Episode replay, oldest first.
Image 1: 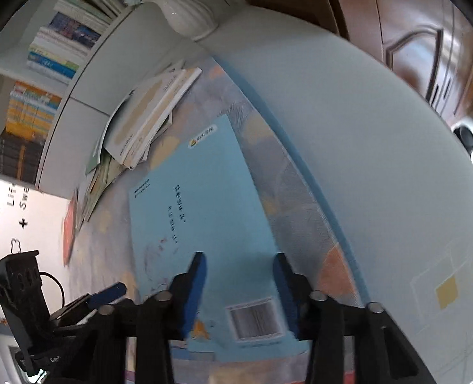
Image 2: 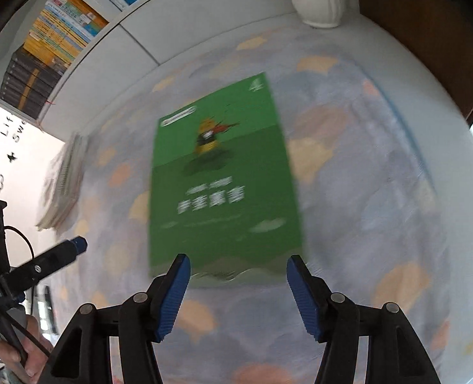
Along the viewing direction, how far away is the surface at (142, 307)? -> 62 mm.
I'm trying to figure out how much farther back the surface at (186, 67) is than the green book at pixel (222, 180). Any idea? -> 128 mm.
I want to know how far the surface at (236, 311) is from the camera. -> 144 mm.
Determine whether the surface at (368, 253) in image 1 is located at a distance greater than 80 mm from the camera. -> Yes.
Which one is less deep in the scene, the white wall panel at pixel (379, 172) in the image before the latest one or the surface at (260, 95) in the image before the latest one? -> The white wall panel at pixel (379, 172) in the image before the latest one.
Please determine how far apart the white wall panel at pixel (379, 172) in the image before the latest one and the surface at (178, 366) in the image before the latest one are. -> 275 mm.
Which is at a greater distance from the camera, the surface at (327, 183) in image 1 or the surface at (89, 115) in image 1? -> The surface at (89, 115) in image 1.
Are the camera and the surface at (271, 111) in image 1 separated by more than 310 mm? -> No.
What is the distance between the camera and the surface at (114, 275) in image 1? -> 253 mm.
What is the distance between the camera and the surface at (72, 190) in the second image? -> 328 mm.
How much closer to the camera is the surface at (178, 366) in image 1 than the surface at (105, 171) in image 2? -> 147 mm.
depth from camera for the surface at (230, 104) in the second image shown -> 223 mm.
